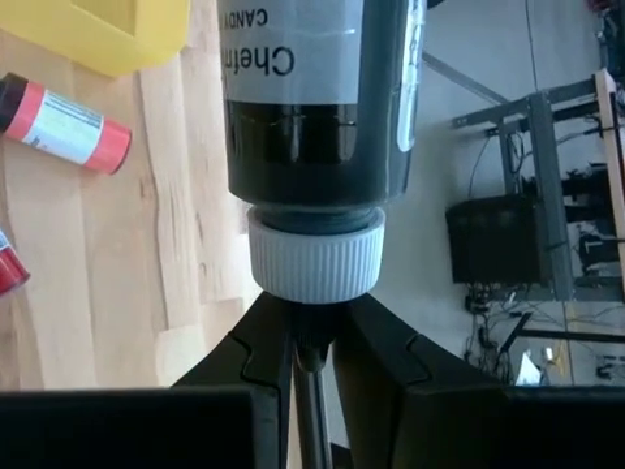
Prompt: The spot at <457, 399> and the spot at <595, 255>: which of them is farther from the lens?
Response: the spot at <595, 255>

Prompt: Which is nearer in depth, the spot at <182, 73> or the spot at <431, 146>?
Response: the spot at <182, 73>

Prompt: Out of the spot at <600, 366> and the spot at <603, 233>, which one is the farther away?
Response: the spot at <600, 366>

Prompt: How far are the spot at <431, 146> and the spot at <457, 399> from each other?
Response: about 8.8 ft

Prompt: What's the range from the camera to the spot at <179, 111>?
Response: about 1.1 ft

